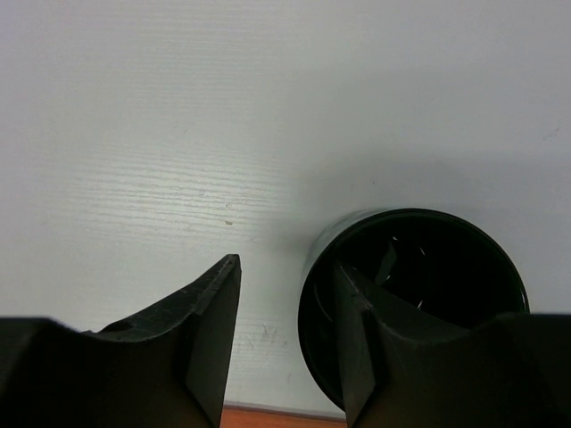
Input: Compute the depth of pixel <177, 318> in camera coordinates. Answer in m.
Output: 0.079
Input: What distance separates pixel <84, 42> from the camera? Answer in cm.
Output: 22.1
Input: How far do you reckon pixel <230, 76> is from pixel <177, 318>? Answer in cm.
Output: 17.7
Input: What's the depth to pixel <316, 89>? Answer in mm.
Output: 217
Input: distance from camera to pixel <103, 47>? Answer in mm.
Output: 221
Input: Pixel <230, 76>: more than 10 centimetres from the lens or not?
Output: Yes.
